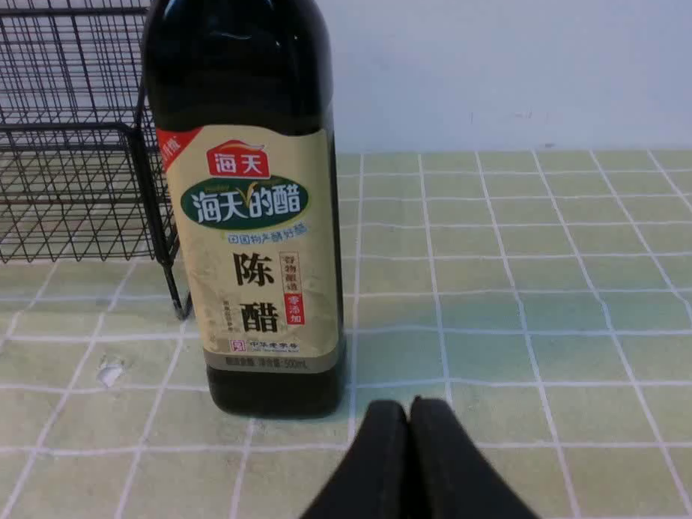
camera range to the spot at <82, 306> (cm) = 42.5
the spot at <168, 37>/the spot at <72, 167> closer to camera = spot at <168, 37>
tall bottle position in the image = <251, 217>
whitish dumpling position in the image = no whitish dumpling in this image
